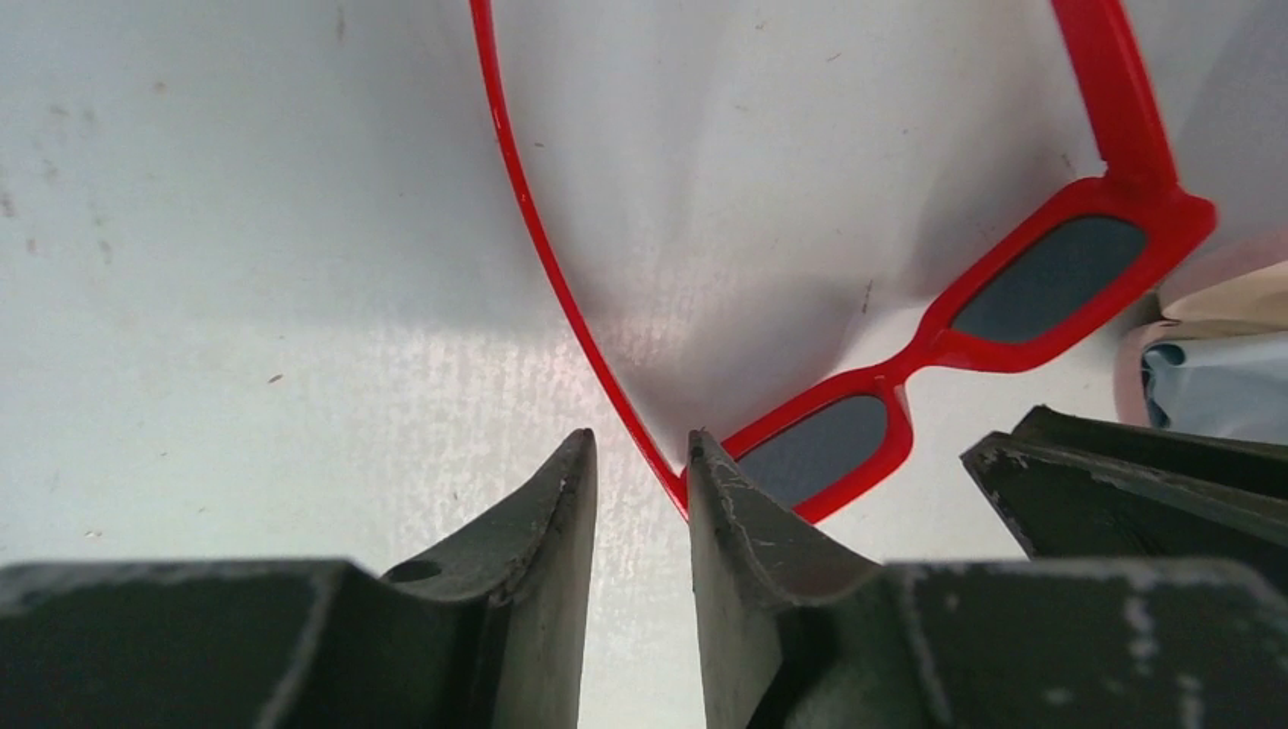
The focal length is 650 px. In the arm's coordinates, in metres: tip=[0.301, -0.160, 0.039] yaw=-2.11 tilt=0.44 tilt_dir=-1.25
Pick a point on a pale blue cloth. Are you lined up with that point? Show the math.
Pale blue cloth: pixel (1214, 378)
Spot straight below the gripper: (608, 378)
Error right in the image ≈ 0.212 m
Error up in the image ≈ -0.029 m
Image right, in the arm's axes = (cos(yaw), sin(yaw)) = (cos(-2.11), sin(-2.11)) = (-0.513, -0.858)
Image up, in the arm's axes = (-sin(yaw), cos(yaw)) = (0.858, -0.513)
Move = error right × image right + error up × image up = 0.212 × (-0.513, -0.858) + (-0.029) × (0.858, -0.513) = (-0.134, -0.167) m
Target = tip + move = (0.301, -0.160) + (-0.134, -0.167) = (0.167, -0.327) m
Length of the move = √((-0.134)² + (-0.167)²) = 0.214 m
Lined up (within 0.02 m)? 0.214 ≥ 0.02, so no
